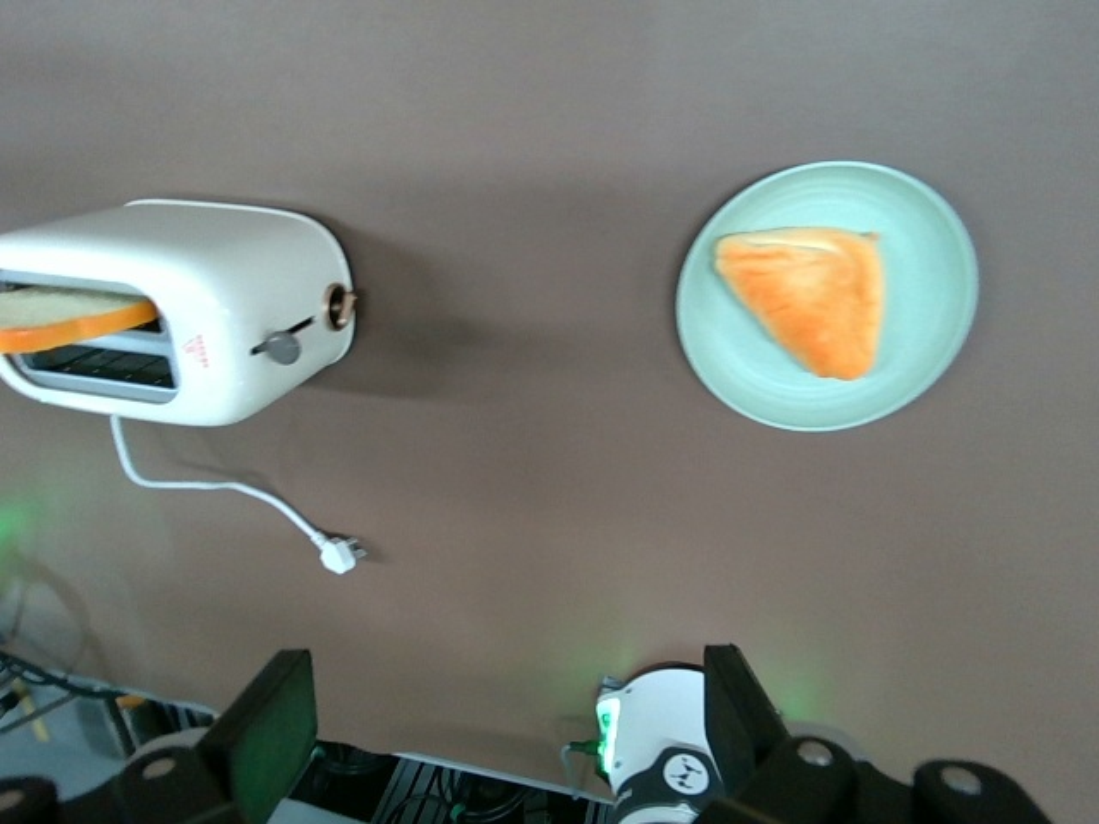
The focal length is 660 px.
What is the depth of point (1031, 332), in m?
0.472
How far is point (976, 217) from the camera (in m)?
0.448
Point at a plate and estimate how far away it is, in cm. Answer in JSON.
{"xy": [924, 244], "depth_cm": 45.4}
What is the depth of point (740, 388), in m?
0.523
